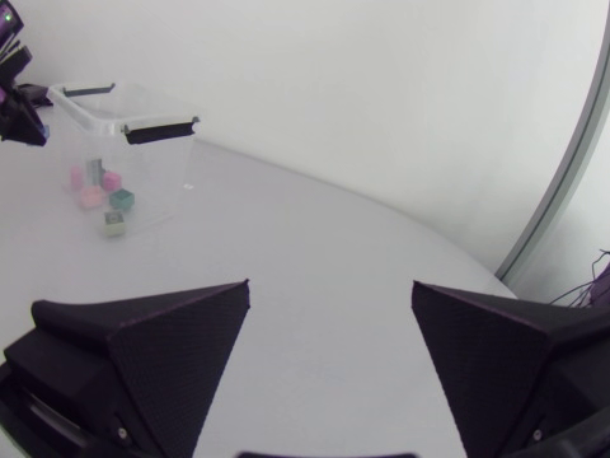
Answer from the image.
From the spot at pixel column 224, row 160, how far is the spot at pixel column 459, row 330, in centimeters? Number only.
70.5
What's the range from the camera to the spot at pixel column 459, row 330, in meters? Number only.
0.070
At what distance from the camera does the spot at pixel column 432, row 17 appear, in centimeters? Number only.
53.4
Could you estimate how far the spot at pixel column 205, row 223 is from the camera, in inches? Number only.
18.1
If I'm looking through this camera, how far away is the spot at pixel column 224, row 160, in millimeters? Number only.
699
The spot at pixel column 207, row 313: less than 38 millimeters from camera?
no
